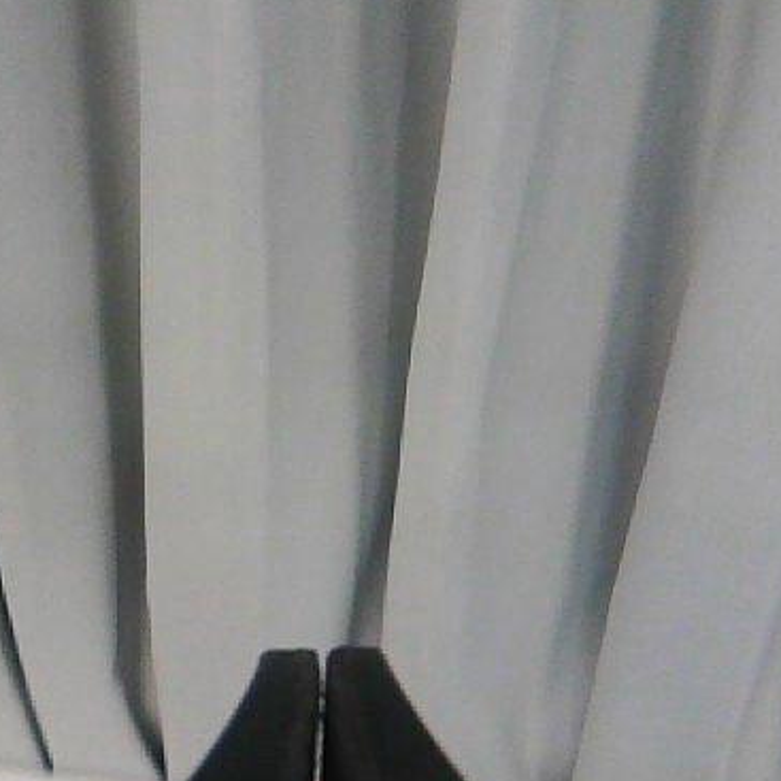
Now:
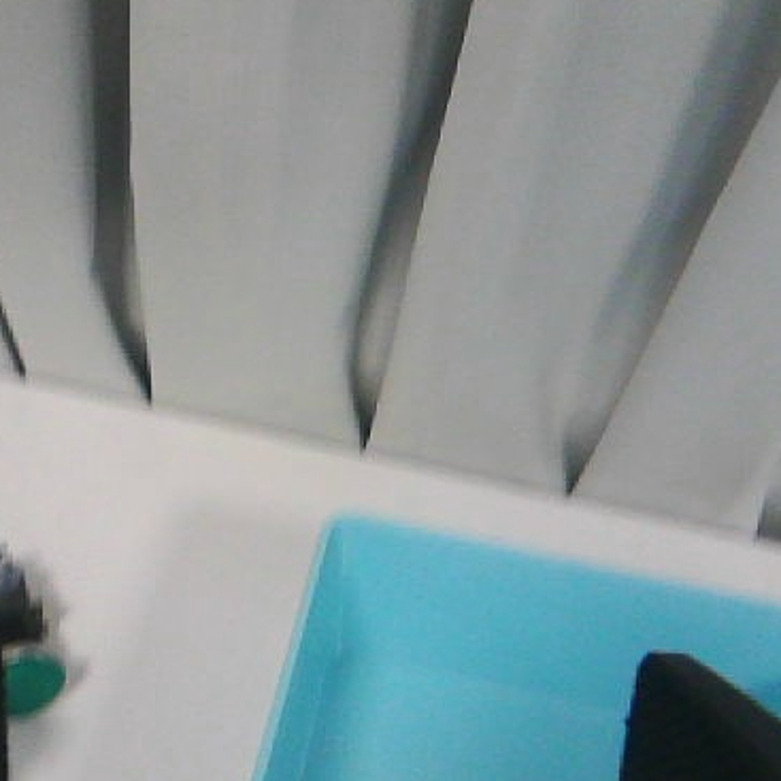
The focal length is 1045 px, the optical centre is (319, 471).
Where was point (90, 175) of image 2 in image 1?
[113, 598]
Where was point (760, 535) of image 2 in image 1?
out of view
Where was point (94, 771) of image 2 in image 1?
out of view
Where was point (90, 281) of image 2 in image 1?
[112, 683]
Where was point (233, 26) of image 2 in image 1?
[224, 486]
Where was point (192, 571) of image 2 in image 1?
out of view
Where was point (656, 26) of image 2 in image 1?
[540, 462]
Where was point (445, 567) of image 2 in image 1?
out of view
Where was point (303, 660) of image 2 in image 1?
out of view
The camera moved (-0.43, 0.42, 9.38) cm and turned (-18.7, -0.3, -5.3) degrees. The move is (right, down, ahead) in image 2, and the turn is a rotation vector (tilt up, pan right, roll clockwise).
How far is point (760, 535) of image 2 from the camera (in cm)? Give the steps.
Same point in image 1: out of view, so can't triangulate
Depth by eye ≈ 58.3 cm
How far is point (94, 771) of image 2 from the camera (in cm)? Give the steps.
Same point in image 1: out of view, so can't triangulate
Depth by eye ≈ 46.5 cm
